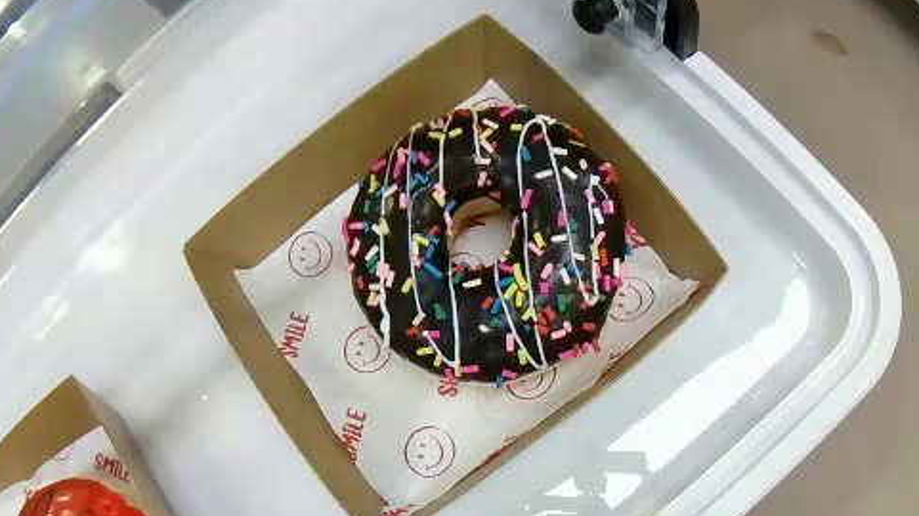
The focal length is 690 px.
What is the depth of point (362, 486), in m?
0.23
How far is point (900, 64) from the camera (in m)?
0.24
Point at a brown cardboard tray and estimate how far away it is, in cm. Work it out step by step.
Pixel: (434, 83)
Edges: (268, 403), (621, 138)
Apparent span = sqrt((621 - 268)^2 + (403 - 138)^2) = 441 px
Real span ≈ 14.9 cm
Depth = focal length * real span / apparent span = 690 * 14.9 / 441 = 23.3 cm
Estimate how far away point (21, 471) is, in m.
0.26
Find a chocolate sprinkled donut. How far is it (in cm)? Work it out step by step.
Pixel: (501, 322)
Edges: (354, 293), (618, 197)
Apparent span = sqrt((618 - 354)^2 + (293 - 197)^2) = 281 px
Real span ≈ 9.0 cm
Depth = focal length * real span / apparent span = 690 * 9.0 / 281 = 22.1 cm
